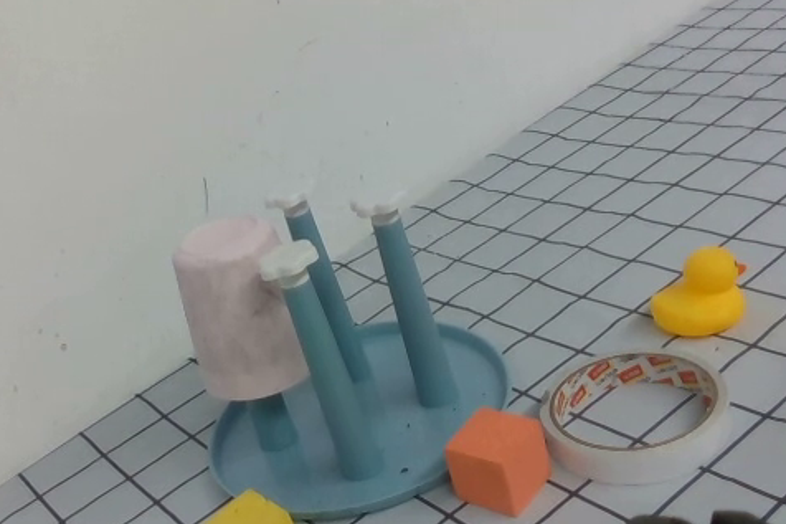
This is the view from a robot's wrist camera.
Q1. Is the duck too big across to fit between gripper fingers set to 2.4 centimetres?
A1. Yes.

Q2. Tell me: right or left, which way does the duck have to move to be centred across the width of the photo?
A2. Left.

